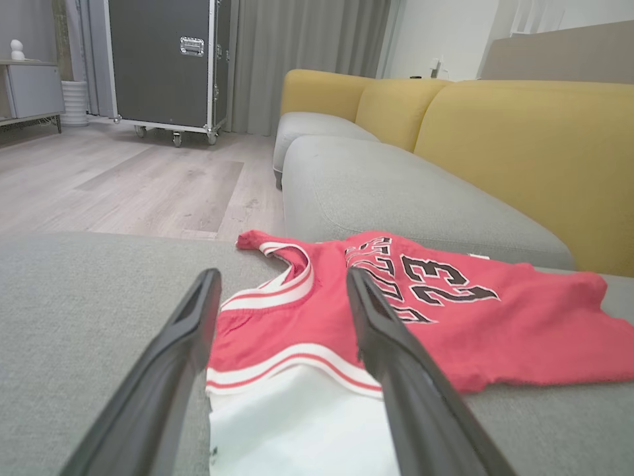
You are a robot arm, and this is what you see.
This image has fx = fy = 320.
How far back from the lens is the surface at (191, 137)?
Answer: As far as I can tell, the surface at (191, 137) is 2704mm from the camera.
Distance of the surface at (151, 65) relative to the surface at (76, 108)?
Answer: The distance separating the surface at (76, 108) and the surface at (151, 65) is roughly 935mm.
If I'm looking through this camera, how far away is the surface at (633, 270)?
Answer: Along the camera's viewing axis, the surface at (633, 270) is 675mm out.
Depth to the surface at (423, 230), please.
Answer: Looking through the camera, the surface at (423, 230) is about 638mm away.
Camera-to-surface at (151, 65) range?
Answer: From where the picture was taken, the surface at (151, 65) is about 2138mm away.
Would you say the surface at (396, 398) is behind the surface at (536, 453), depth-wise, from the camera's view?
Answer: no
